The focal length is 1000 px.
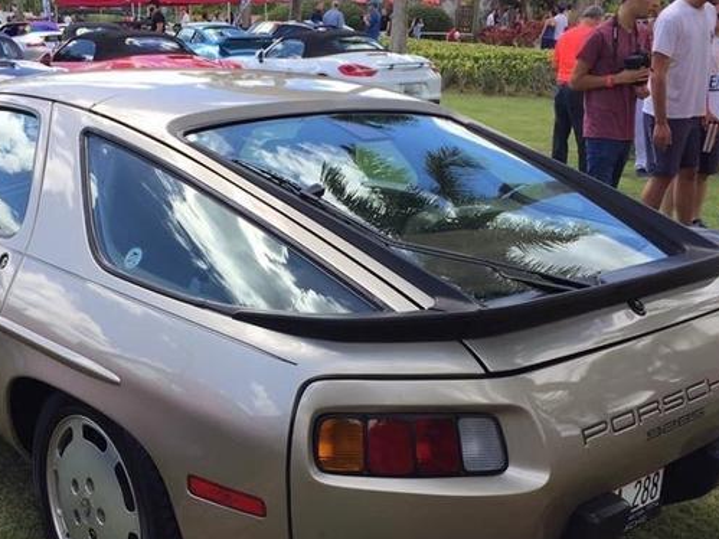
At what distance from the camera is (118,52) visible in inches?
489

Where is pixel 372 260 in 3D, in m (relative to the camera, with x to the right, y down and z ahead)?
(0.03, -0.02, 2.34)

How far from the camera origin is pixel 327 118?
3.11 metres

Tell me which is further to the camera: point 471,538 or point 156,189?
point 156,189

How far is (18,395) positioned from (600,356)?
1631 mm

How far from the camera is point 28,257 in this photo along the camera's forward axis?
111 inches

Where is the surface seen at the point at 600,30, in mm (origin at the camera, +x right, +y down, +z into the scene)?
(1474, -1466, 6388)

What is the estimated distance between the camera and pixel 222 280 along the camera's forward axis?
7.85ft

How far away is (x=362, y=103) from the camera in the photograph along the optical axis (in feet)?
10.8

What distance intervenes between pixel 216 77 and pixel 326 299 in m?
1.44

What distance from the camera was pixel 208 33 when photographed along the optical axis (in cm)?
1801

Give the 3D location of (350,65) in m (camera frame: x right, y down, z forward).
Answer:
(-0.12, -2.66, 13.26)

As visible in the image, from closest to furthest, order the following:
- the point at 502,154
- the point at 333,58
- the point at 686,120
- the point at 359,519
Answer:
the point at 359,519
the point at 502,154
the point at 686,120
the point at 333,58

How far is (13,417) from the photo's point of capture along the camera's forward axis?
9.37 ft

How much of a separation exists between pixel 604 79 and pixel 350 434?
469cm

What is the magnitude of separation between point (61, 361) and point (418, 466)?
1006 millimetres

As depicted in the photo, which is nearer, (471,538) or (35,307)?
(471,538)

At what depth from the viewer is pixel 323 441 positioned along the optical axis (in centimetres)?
210

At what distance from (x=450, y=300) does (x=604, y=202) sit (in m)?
1.18

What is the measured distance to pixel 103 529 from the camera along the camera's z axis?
2.59 m

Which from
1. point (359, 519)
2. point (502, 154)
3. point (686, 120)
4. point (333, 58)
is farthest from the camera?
point (333, 58)

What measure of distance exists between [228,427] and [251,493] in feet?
0.50

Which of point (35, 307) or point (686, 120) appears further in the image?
point (686, 120)
